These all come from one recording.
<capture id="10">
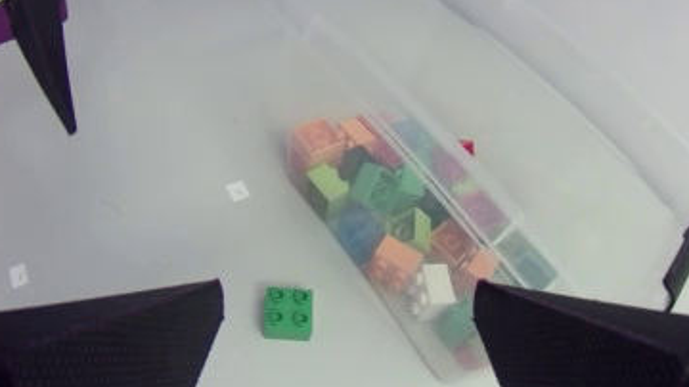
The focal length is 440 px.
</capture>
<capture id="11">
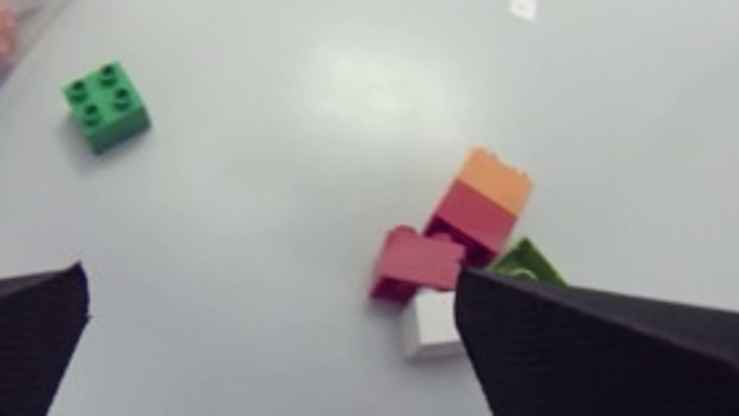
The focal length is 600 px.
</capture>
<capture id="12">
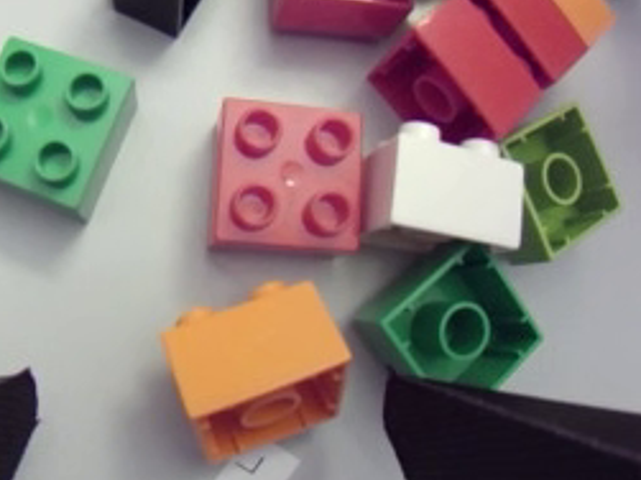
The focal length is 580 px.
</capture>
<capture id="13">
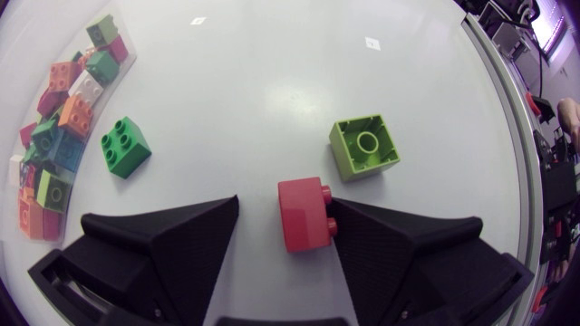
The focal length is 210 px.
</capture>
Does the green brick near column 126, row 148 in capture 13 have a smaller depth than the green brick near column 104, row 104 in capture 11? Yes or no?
yes
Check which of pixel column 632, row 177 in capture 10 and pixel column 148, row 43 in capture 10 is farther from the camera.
pixel column 148, row 43 in capture 10
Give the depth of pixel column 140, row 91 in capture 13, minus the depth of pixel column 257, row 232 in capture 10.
-18.3 cm
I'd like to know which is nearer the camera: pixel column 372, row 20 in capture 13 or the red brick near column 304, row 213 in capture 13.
the red brick near column 304, row 213 in capture 13
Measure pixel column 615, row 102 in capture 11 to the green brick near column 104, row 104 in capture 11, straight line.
26.9 cm
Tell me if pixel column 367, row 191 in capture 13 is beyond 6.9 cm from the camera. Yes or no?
yes
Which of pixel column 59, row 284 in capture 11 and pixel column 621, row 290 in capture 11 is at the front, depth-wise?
pixel column 59, row 284 in capture 11
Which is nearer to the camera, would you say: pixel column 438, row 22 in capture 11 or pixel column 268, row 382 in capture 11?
pixel column 268, row 382 in capture 11
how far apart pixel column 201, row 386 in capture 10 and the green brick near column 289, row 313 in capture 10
7.8 cm
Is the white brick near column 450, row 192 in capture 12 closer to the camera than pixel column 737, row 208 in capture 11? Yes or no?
yes
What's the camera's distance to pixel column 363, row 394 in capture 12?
14.2 cm
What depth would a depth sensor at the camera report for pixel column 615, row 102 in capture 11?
31.6 cm
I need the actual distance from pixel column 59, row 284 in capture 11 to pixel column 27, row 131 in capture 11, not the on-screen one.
20.9 cm
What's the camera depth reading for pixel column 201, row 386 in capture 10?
25.3 cm
